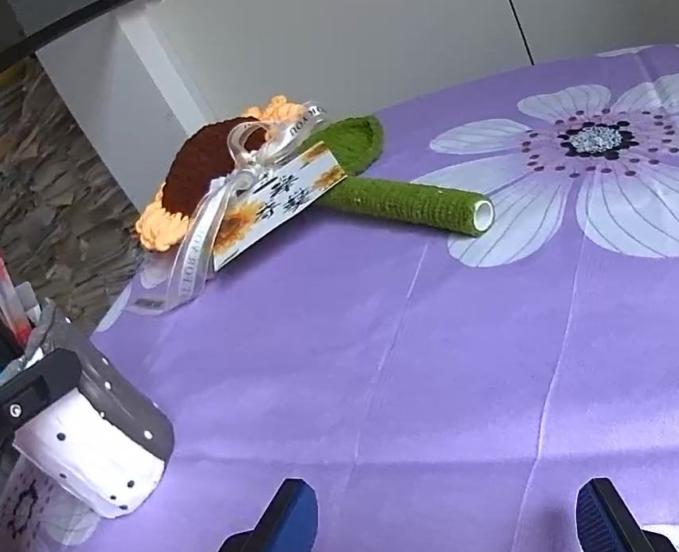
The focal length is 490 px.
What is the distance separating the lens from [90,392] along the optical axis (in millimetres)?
203

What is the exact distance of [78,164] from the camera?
103.5 centimetres

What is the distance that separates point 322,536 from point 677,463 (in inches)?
4.63

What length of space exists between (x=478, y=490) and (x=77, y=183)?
1216 mm

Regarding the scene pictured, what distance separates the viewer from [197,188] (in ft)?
1.43

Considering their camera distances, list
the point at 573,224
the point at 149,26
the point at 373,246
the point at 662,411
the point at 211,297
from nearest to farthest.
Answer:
the point at 662,411
the point at 573,224
the point at 373,246
the point at 211,297
the point at 149,26

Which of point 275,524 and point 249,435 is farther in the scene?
point 249,435

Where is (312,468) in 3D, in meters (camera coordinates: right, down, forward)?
(-0.012, 0.072, 0.178)

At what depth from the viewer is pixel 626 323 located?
153 mm

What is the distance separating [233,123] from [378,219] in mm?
237

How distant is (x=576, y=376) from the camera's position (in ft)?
0.49

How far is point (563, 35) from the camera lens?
566 millimetres

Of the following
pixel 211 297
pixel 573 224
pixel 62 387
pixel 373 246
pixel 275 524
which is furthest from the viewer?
pixel 211 297

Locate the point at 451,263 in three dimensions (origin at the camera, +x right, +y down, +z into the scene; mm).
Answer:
(54, -6, 235)

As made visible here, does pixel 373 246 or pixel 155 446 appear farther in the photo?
pixel 373 246

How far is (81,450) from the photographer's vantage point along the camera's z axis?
0.20m

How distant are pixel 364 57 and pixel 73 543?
26.80 inches

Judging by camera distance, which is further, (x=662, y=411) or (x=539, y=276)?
(x=539, y=276)

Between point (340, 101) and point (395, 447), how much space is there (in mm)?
669

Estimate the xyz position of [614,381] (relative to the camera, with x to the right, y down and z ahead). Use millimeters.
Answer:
(88, 33, 138)

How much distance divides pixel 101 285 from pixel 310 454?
1356 mm

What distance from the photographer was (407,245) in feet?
0.88

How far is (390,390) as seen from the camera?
0.619 ft
